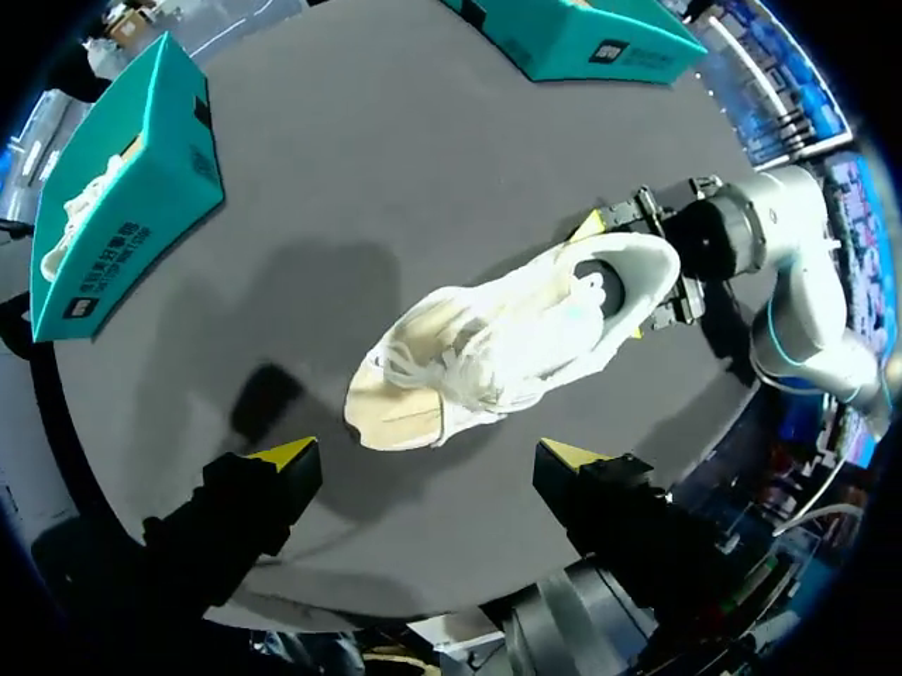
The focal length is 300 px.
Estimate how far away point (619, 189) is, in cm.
27.9
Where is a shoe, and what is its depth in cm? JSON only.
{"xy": [474, 355], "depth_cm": 18.0}
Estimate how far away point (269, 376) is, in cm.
25.9
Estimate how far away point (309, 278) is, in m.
0.257
